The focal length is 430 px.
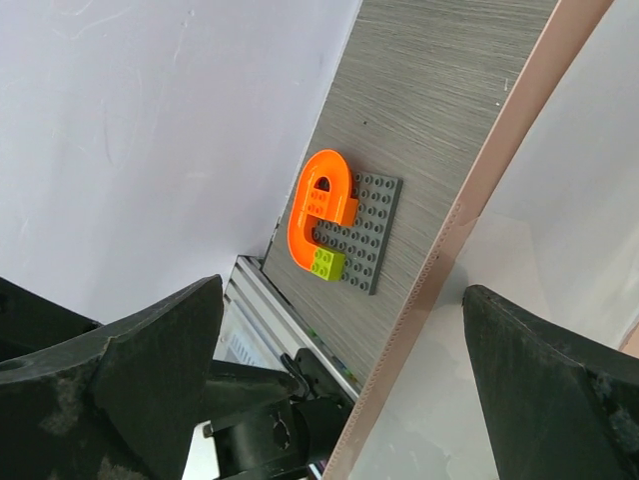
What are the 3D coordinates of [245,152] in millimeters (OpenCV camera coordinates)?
(-104, -123, 617)

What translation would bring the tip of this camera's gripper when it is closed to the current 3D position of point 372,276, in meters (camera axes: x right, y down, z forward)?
(0.051, 0.022, 0.313)

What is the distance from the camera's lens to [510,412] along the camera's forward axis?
102 mm

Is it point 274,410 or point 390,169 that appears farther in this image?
point 390,169

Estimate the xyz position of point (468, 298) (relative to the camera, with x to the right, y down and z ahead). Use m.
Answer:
(0.049, 0.019, 0.137)

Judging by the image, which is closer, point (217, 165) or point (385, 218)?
point (385, 218)

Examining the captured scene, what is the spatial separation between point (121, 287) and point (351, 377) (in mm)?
349

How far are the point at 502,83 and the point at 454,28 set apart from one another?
0.088 metres

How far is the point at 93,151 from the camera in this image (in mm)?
513

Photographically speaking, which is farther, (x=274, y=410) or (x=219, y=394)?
(x=274, y=410)

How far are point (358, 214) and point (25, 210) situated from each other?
1.232ft

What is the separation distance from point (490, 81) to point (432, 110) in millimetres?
64

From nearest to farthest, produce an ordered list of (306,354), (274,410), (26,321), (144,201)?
1. (26,321)
2. (274,410)
3. (306,354)
4. (144,201)

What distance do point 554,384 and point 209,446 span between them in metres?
0.374

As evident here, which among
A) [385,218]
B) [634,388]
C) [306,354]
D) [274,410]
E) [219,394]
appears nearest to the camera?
[634,388]

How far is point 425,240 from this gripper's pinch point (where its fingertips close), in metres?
0.291

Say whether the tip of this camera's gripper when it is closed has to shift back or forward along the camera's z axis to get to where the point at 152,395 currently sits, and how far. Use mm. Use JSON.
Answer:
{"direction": "back", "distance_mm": 49}

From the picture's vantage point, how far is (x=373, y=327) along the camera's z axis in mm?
466

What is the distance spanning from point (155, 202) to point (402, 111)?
0.342 meters

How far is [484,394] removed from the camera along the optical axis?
0.399ft

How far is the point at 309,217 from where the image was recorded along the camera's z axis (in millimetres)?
532

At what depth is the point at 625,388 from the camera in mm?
59

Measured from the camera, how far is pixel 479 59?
0.392 meters

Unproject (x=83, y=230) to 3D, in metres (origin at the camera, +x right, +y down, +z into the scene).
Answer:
(-0.290, -0.012, 0.551)

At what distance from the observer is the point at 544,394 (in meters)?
0.084

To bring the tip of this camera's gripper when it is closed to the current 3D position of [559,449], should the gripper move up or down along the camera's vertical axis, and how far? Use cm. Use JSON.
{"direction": "down", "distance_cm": 2.2}

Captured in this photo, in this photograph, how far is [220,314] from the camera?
0.151 meters
